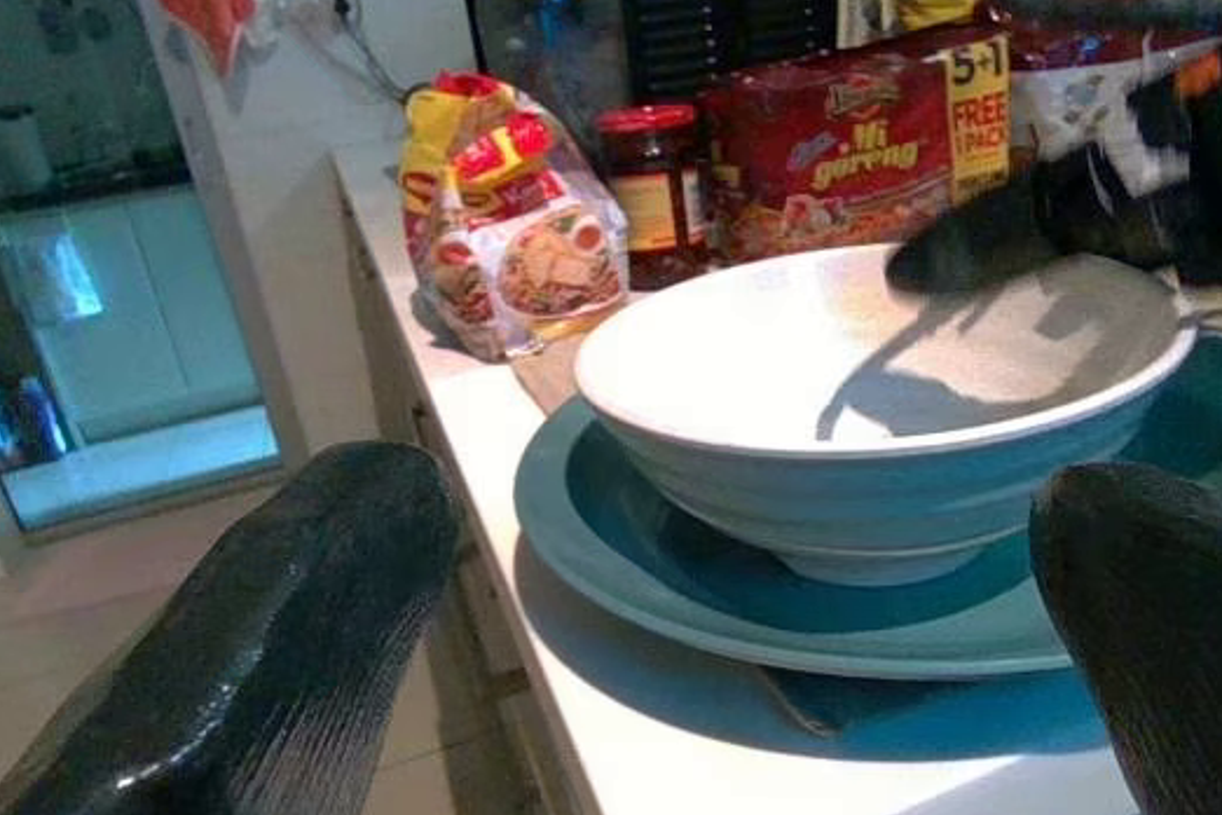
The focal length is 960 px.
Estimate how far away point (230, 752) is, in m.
0.061
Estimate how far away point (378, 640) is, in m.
0.082
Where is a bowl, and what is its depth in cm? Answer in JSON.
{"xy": [893, 385], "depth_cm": 31.6}
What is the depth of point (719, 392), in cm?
30.9
